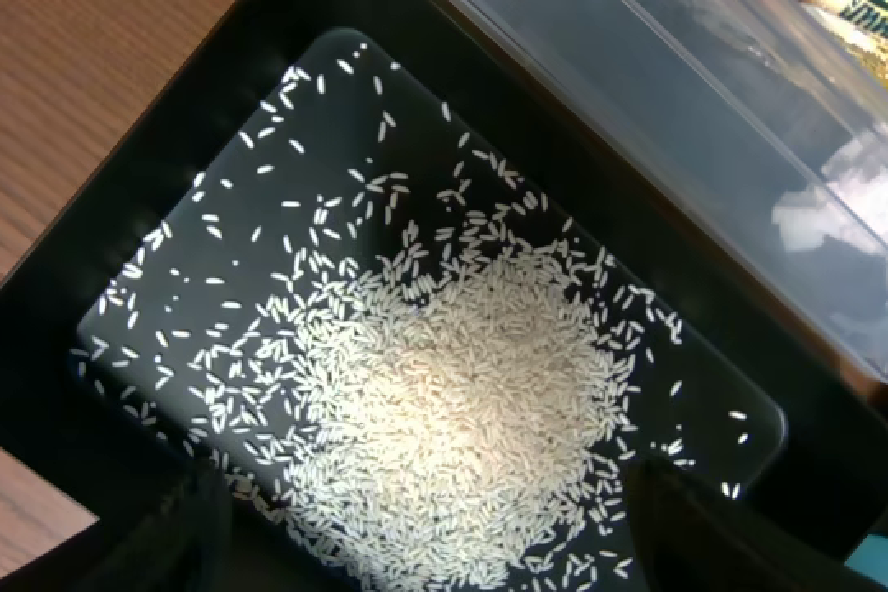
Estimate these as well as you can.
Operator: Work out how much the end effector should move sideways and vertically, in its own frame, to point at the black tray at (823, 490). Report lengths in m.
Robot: right by 0.152 m; down by 0.082 m
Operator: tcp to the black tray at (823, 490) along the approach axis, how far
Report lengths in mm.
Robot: 78 mm
